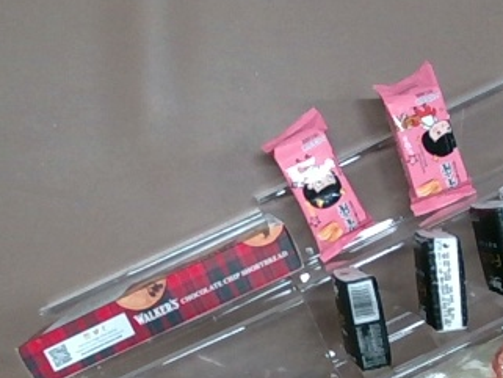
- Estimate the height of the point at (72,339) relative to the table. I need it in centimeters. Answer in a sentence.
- Its height is 11.1 cm.
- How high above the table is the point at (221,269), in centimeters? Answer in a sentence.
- Its height is 11.2 cm.
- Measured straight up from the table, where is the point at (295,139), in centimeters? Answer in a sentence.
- Its height is 6.6 cm.
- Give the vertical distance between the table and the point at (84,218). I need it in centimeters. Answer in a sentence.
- It's 0.0 cm up.
